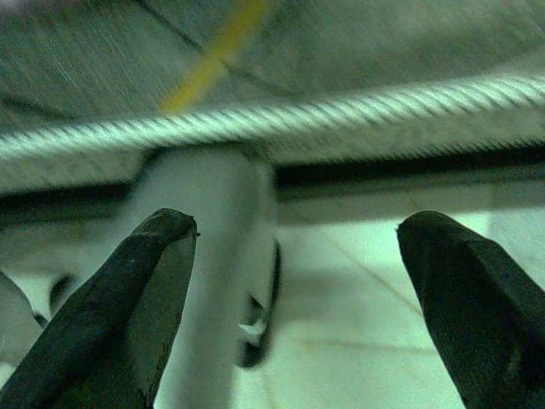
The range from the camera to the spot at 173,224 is 9 centimetres.
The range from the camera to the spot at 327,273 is 52 centimetres.
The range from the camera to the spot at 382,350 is 50 centimetres.
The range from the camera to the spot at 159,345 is 7 centimetres.
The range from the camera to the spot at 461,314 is 7 centimetres.
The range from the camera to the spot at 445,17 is 12 centimetres.
